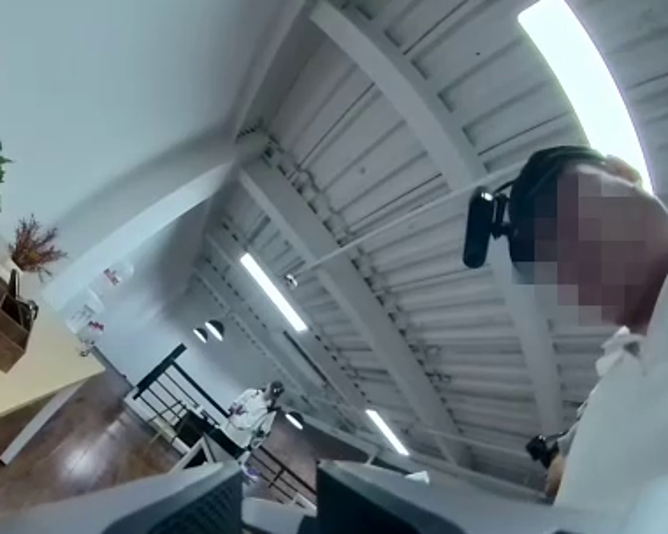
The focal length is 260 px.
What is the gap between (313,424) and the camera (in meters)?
4.309

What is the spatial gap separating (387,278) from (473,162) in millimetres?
1453

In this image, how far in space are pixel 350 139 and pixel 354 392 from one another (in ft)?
13.374

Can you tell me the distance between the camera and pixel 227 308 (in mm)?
4465

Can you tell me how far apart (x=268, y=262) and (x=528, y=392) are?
3716 millimetres

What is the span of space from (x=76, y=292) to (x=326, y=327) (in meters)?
3.334

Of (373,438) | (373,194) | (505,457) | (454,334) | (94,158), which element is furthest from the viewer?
(373,438)

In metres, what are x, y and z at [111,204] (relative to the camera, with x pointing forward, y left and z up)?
(1.546, 1.548, 0.540)

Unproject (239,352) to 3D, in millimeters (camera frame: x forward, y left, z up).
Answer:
(4461, 1710, -1530)

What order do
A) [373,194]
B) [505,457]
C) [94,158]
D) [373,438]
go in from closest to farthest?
[94,158], [373,194], [505,457], [373,438]

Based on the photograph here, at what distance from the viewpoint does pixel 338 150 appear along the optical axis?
87.39 inches

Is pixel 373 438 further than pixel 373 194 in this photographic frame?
Yes

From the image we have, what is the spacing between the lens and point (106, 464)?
1.170m

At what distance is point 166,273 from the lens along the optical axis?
4129mm

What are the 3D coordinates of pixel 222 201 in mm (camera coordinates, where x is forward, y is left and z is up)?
(3583, 1524, 979)

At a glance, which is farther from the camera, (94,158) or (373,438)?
(373,438)

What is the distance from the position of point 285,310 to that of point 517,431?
327.0 centimetres

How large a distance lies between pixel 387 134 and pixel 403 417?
4.046 meters

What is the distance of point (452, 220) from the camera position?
2003 mm

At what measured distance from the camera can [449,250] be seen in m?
2.156

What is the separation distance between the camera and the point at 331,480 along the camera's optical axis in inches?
3.12

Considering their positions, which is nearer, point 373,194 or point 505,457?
point 373,194

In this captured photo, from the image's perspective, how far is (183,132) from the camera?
5.738ft
